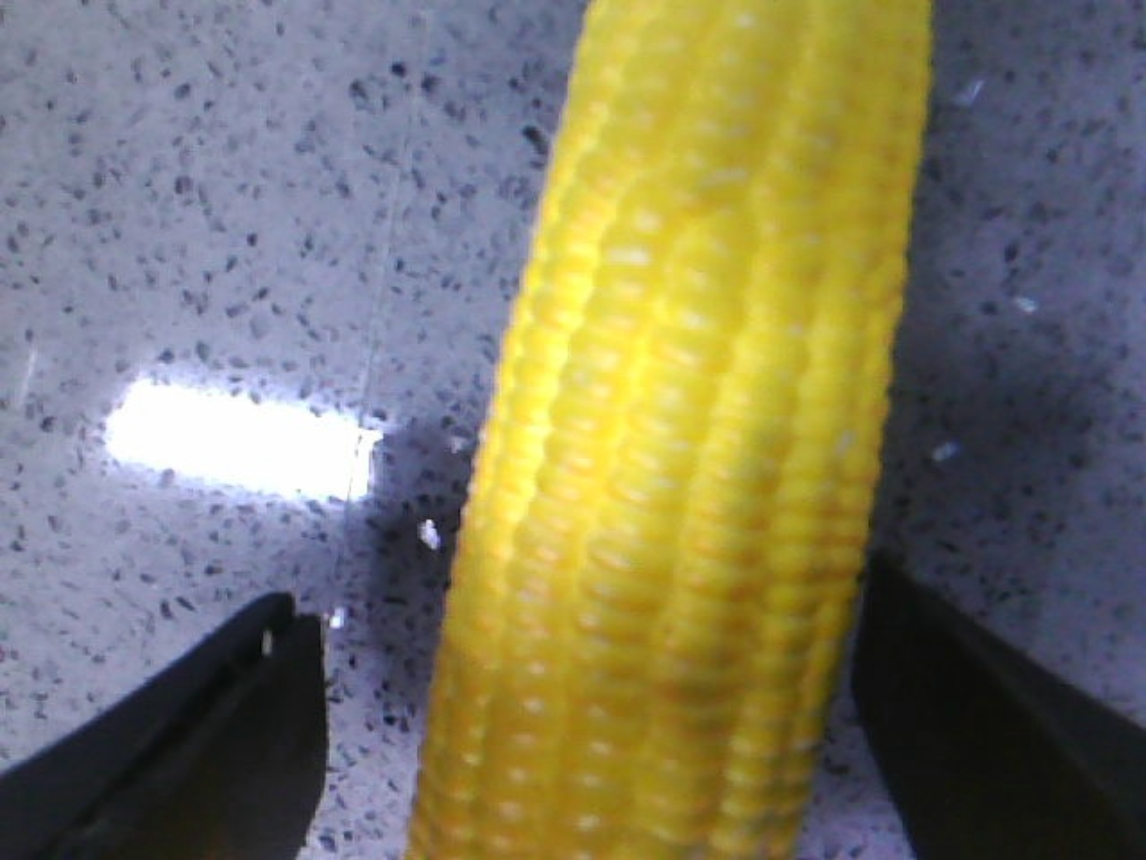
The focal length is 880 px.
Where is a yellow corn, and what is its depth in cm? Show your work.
Location: (658, 563)
Edge pixels: (494, 397), (878, 468)
Apparent size = √((878 − 494)² + (468 − 397)²) = 391 px
Actual size ≈ 4.5 cm
Distance = focal length × actual size ÷ apparent size = 880 × 4.5 ÷ 391 = 10.1 cm
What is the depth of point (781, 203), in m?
0.091
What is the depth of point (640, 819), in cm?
9.4
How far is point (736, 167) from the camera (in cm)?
9.0
